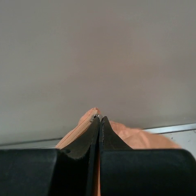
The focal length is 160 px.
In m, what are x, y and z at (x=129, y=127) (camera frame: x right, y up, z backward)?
(0.111, -0.102, -0.559)

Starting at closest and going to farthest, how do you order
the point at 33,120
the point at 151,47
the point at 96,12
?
the point at 96,12, the point at 151,47, the point at 33,120

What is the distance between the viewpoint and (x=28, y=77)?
0.392 meters

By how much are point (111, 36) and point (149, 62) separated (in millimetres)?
105

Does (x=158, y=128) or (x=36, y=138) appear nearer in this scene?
(x=158, y=128)

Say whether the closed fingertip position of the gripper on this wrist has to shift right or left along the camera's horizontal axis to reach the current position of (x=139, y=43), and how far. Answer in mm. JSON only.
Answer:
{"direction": "right", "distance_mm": 79}

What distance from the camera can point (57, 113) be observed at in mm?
505

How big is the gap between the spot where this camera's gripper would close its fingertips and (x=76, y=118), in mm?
382

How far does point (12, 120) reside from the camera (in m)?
0.540

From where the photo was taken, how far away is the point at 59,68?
37.0cm

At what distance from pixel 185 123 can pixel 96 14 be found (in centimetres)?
46.1

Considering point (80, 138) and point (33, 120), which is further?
point (33, 120)

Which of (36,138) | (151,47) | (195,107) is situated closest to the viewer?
(151,47)

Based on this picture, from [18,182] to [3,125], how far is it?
24.50 inches

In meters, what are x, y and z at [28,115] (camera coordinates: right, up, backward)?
(-0.218, -0.056, -0.518)

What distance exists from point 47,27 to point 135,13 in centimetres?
15.8

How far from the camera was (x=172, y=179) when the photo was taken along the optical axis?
2.9 cm

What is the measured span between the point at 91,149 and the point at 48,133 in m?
0.565

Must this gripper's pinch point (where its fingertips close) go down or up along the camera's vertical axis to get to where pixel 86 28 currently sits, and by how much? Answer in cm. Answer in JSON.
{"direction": "up", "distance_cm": 14.9}

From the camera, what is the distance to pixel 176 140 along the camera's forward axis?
527mm

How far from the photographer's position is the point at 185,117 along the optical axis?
0.510 m

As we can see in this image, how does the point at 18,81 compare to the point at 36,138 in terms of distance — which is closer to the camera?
the point at 18,81

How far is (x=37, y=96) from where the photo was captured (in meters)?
0.446

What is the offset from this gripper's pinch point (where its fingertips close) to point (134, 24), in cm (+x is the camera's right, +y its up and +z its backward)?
(6.3, 15.4, -14.0)

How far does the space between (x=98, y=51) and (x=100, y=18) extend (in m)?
0.064

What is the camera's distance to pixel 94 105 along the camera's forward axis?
1.541ft

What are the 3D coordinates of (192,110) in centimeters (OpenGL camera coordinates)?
(29.2, -3.7, -47.9)
